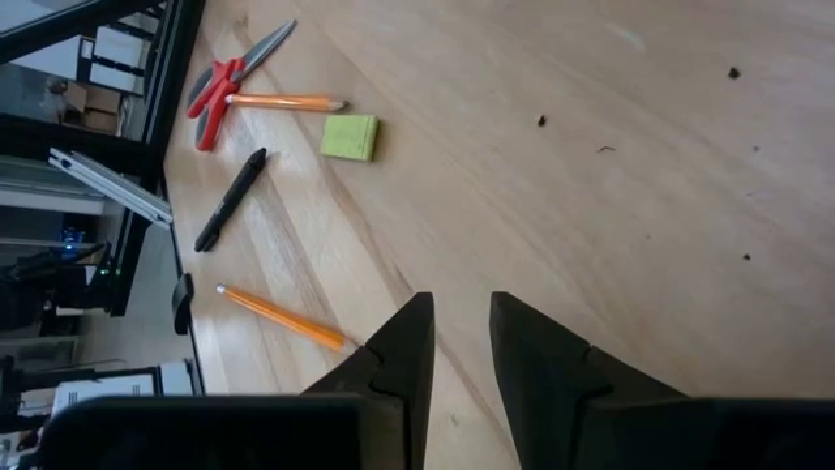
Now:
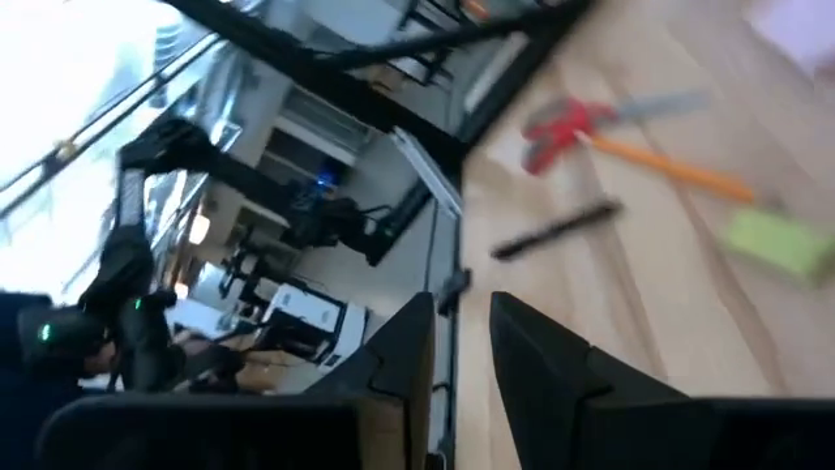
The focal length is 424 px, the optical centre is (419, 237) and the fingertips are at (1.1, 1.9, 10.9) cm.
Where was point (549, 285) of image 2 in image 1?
[244, 257]
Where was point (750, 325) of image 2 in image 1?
[358, 221]
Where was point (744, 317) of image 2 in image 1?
[355, 215]
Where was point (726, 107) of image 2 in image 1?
[308, 31]
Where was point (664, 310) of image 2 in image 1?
[312, 236]
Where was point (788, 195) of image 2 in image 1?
[351, 94]
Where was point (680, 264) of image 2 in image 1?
[312, 188]
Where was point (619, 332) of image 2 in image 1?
[295, 280]
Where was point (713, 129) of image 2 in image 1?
[305, 55]
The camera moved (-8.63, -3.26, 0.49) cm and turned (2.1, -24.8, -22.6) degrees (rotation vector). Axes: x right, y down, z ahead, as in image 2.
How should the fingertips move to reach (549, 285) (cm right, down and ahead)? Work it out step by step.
Match in image 1: (244, 257)
Lens distortion: small
Corrected for the turn = (244, 257) rotated by (-2.1, 24.8, 22.6) degrees = (434, 241)
Shift in x = 434 − 549 = -115 px
Pixels from centre = 434 − 419 = 15 px
Depth = (focal length × move right − pixels from centre × move ahead) ÷ shift = (424 × (-8.63) − 15 × 0.49) ÷ (-115) = (-3659.12 − 7.35) ÷ (-115) = -3666.47 ÷ (-115) = 31.9 cm
Right of the camera = (x − centre x) × depth ÷ focal length = (549 − 419) × 31.9 ÷ 424 = 9.8 cm
Down from the camera = (y − centre y) × depth ÷ focal length = (285 − 237) × 31.9 ÷ 424 = 3.6 cm
From the fingertips = (right, down, depth) − fingertips = (9.8, 3.6, 31.9) − (1.1, 1.9, 10.9) = (8.7, 1.7, 21.0) cm
Between the fingers? no
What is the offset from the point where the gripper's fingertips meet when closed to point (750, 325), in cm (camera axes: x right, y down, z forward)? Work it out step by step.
Match in image 1: (358, 221)
Lens distortion: small
Corrected for the turn = (358, 221) rotated by (-2.1, 24.8, 22.6) degrees = (549, 250)
Shift in x = 549 − 750 = -201 px
Pixels from centre = 549 − 419 = 130 px
Depth = (focal length × move right − pixels from centre × move ahead) ÷ shift = (424 × (-8.63) − 130 × 0.49) ÷ (-201) = (-3659.12 − 63.7) ÷ (-201) = -3722.82 ÷ (-201) = 18.5 cm
Right of the camera ≈ 14.7 cm
Down from the camera ≈ 3.9 cm
From the fingertips = (right, down, depth) − fingertips = (14.7, 3.9, 18.5) − (1.1, 1.9, 10.9) = (13.6, 2.0, 7.6) cm
Between the fingers? no
